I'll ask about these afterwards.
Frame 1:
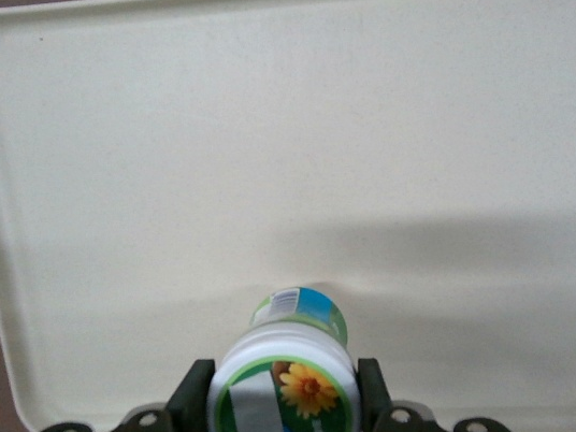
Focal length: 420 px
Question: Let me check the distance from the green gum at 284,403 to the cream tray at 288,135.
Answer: 0.149 m

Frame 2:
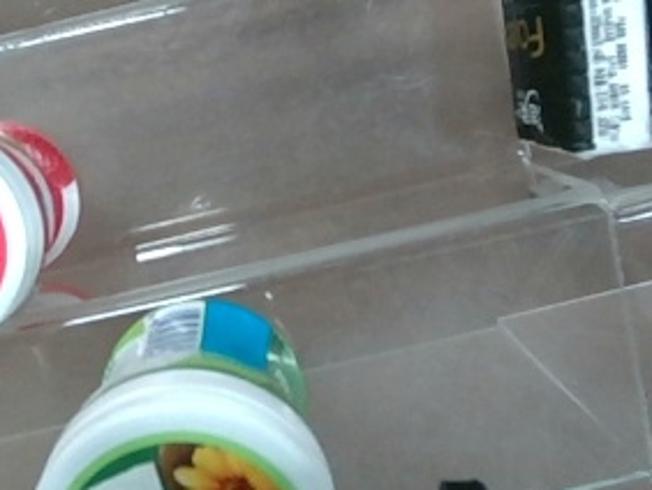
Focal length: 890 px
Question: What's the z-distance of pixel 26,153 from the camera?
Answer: 0.245 m

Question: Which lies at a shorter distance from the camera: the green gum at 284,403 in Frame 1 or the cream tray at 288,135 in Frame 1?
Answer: The green gum

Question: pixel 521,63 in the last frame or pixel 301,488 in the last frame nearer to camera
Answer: Pixel 301,488 in the last frame

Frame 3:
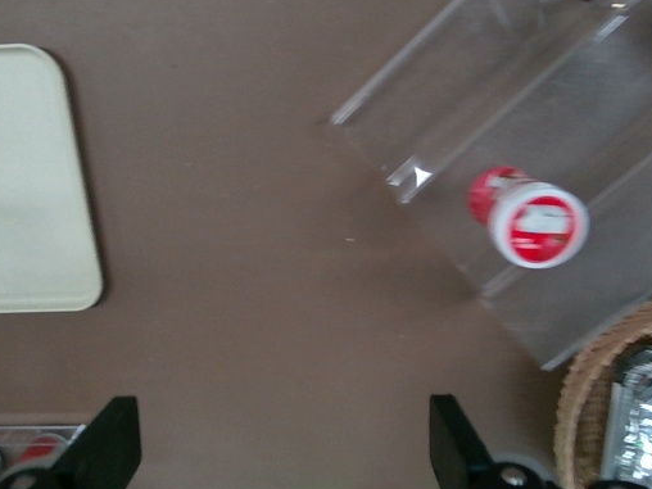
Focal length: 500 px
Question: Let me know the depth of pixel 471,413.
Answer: 0.567 m

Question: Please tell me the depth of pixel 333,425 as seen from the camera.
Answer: 0.576 m

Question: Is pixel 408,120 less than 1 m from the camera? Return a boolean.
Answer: True

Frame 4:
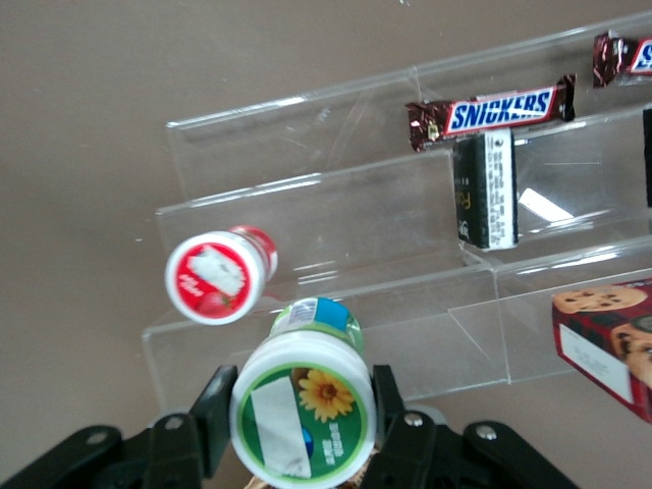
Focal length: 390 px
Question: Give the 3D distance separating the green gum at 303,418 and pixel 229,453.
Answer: 0.349 m

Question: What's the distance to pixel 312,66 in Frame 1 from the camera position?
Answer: 0.231 m

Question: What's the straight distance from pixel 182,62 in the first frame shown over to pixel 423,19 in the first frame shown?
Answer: 0.135 m

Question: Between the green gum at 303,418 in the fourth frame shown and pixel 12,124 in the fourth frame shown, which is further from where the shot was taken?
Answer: Pixel 12,124 in the fourth frame shown

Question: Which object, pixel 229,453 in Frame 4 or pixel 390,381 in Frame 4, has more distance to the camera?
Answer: Pixel 229,453 in Frame 4

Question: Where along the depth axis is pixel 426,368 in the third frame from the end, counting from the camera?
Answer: 0.244 m

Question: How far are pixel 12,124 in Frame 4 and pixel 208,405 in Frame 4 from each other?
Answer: 0.429 m

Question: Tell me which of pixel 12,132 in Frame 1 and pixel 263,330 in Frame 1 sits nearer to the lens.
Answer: Pixel 263,330 in Frame 1

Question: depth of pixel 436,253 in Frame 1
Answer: 0.235 m

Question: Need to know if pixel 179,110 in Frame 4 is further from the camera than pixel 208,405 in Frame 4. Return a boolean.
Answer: True

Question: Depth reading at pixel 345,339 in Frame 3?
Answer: 0.539 m

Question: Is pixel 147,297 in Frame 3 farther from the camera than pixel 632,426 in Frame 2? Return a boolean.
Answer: True

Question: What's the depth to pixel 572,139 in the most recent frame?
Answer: 0.353 m

